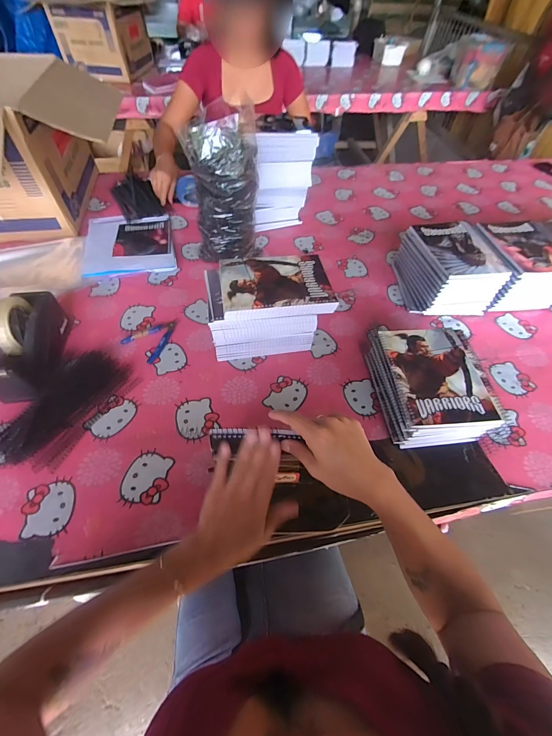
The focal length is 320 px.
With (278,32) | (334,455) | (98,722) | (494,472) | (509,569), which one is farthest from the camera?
(509,569)

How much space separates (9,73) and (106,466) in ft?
4.42

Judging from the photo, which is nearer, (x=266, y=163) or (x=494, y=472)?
(x=494, y=472)

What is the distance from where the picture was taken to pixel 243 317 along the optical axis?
552mm

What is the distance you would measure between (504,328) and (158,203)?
3.417 ft

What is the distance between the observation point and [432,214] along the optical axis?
1.07 meters

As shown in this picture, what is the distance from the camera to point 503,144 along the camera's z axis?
1.95 m

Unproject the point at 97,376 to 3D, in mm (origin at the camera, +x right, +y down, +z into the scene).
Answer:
(-342, 15, 612)

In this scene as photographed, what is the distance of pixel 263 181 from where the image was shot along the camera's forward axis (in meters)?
0.90

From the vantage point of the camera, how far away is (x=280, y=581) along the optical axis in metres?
0.58

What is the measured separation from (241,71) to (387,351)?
118.8 cm

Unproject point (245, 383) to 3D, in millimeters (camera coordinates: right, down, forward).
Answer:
(-60, 31, 633)

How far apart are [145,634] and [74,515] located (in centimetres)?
92.9

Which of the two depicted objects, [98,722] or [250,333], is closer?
[250,333]

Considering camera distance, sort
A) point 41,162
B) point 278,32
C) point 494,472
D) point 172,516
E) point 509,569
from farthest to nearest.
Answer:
1. point 509,569
2. point 278,32
3. point 41,162
4. point 494,472
5. point 172,516

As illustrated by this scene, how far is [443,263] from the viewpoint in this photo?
694 millimetres

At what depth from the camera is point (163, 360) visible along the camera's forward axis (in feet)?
2.16

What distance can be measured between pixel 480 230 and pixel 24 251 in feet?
3.87

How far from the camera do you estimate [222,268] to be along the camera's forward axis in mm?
613

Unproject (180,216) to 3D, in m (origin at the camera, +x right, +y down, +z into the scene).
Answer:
(-0.295, -0.471, 0.988)

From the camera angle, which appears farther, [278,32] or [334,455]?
[278,32]

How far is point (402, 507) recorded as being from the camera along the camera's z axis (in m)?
0.35

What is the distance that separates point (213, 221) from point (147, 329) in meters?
0.30
